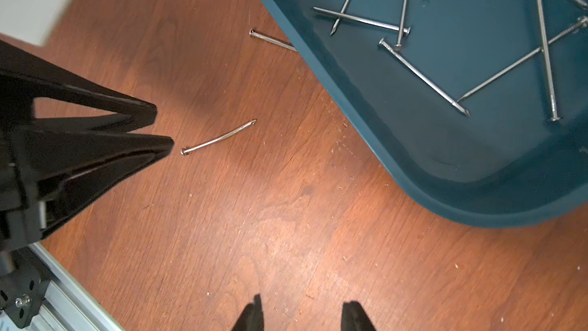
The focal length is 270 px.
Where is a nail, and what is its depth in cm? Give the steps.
Pixel: (381, 43)
Edges: (380, 41), (467, 116)
Apparent size = √((467 − 380)² + (116 − 41)²) = 115 px
Actual size ≈ 7.4 cm
Depth = focal length × actual size / apparent size = 270 × 7.4 / 115 = 17.4 cm
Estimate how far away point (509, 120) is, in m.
0.17
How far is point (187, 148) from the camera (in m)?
0.24
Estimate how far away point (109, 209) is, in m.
0.27
